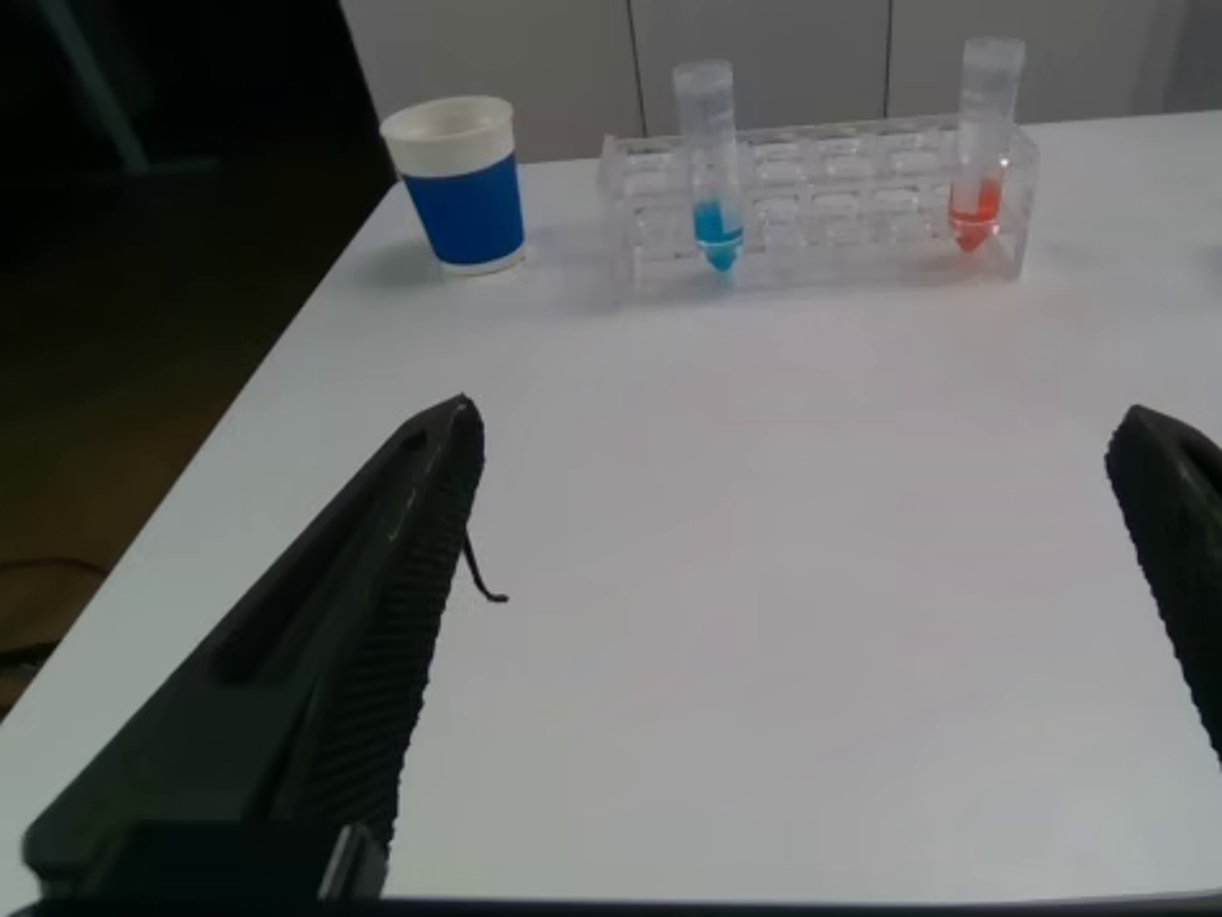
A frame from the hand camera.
Not the length, the width: how wide is the blue-and-white paper cup (millimetres)? 63 millimeters
Figure out the length of the blue-and-white paper cup. (in millimetres) 106 millimeters
